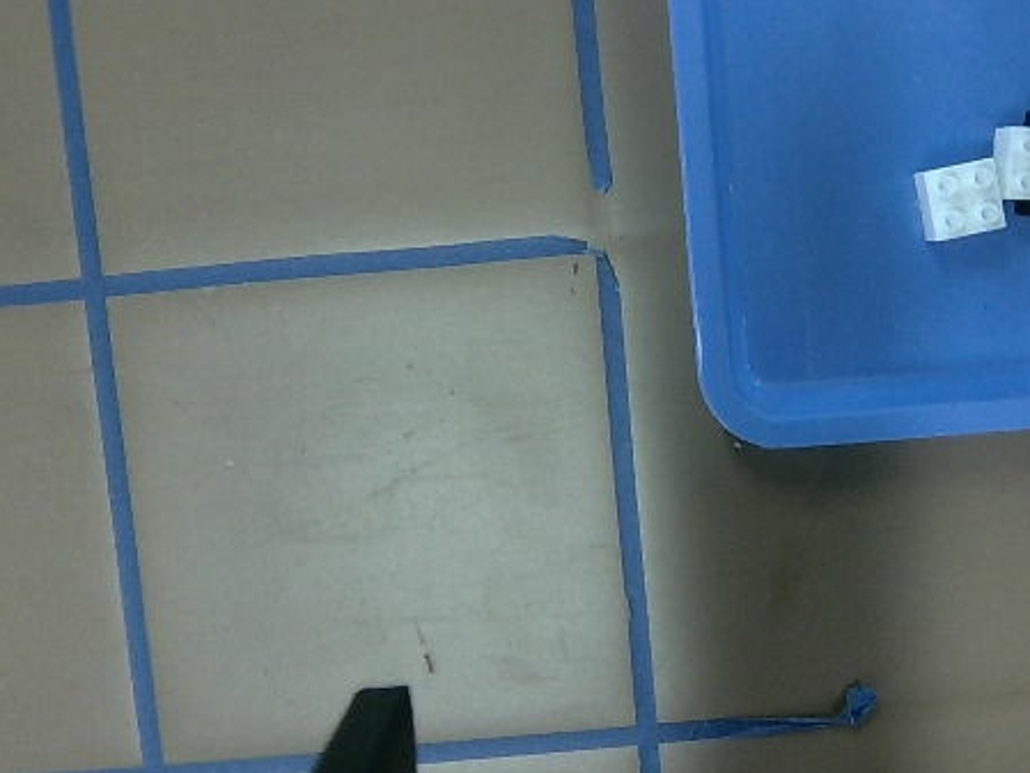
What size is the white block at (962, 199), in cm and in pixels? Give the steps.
Real span: about 3.5 cm
Edge pixels: (922, 207), (998, 193)
Apparent span = sqrt((998 - 922)^2 + (207 - 193)^2) = 77 px
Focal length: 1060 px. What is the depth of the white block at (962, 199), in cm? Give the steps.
Distance = focal length * real span / apparent span = 1060 * 3.5 / 77 = 48.2 cm
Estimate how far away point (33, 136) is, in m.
0.49
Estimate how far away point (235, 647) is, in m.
0.51
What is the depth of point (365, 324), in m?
0.50
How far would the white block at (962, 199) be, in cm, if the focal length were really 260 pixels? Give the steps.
Distance = focal length * real span / apparent span = 260 * 3.5 / 77 = 11.8 cm
